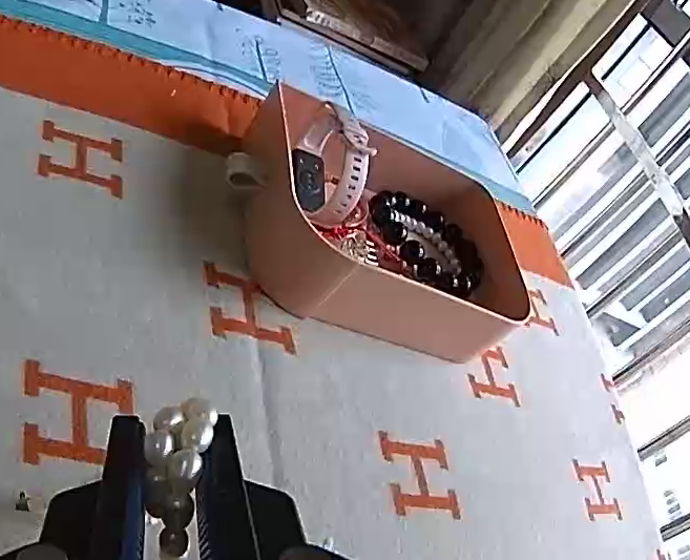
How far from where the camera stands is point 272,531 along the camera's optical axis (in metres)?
0.086

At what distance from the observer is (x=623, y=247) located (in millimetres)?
952

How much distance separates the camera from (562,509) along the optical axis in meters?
0.376

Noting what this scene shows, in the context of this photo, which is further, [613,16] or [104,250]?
[613,16]

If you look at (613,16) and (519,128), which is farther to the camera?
(519,128)

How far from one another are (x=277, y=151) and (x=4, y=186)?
0.471ft

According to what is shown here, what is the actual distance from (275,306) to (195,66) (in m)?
0.202

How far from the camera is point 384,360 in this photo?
0.355 metres

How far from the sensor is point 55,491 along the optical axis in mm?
207

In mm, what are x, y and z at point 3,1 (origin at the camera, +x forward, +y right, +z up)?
(356, -216, 189)

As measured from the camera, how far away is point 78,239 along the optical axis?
0.280m

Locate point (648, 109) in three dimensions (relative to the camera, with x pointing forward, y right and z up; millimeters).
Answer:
(945, 510, 262)

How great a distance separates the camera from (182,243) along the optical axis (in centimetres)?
31.7

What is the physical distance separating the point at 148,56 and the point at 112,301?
212mm

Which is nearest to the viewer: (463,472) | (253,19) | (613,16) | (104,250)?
(104,250)

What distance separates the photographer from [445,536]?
30.7cm

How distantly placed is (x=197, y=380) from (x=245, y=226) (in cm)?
10.7

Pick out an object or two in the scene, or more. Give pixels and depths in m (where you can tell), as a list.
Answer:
- pink box [372,297]: 0.332 m
- pearl necklace [179,444]
- black bead bracelet [429,240]
- pink watch [335,171]
